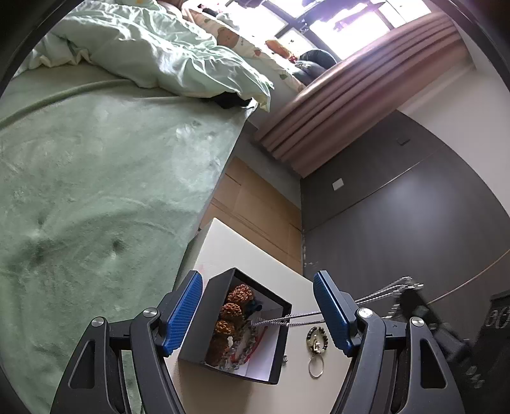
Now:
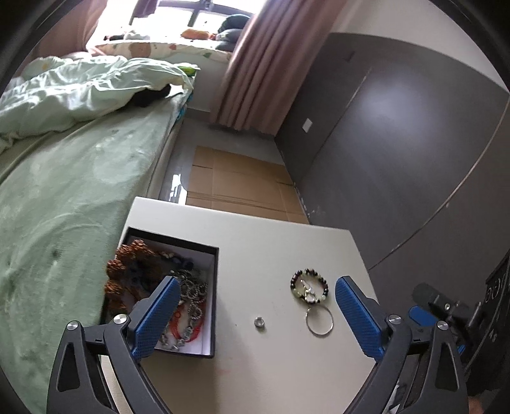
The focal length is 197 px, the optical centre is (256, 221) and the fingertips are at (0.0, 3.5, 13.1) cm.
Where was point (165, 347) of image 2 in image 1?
[223, 368]
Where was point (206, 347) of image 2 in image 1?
[256, 373]
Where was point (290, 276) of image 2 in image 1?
[308, 330]
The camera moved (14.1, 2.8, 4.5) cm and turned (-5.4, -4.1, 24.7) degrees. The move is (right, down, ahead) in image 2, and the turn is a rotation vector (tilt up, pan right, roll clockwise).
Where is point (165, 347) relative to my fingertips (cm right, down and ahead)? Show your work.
Same point in image 1: (223, 368)
Lens distortion: too large to triangulate
Depth by eye ≈ 15.5 cm
Right of the camera ≈ -9.3 cm
Down from the camera ≈ 12.9 cm
Offset = (right, down, depth) − fingertips = (-9.3, 12.9, 15.5) − (0.0, 3.5, 13.1) = (-9.3, 9.4, 2.4) cm
Between the fingers? no
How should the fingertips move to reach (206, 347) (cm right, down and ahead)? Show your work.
Same point in image 1: (256, 373)
Lens distortion: too large to triangulate
Depth by eye ≈ 15.0 cm
Right of the camera ≈ -4.6 cm
Down from the camera ≈ 11.7 cm
Offset = (right, down, depth) − fingertips = (-4.6, 11.7, 15.0) − (0.0, 3.5, 13.1) = (-4.6, 8.2, 1.9) cm
Between the fingers? no
